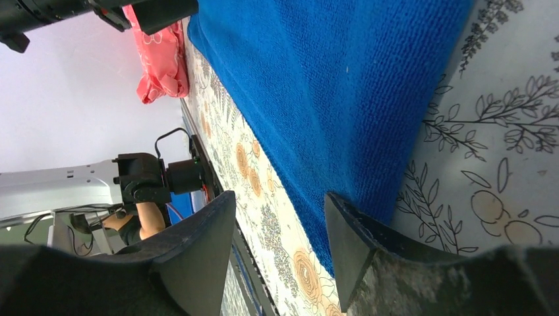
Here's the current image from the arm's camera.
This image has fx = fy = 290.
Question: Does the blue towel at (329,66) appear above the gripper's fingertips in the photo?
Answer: Yes.

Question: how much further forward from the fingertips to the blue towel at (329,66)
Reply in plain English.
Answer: Close to 36mm.

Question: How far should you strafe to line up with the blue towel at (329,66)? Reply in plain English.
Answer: From here, 22mm to the right.

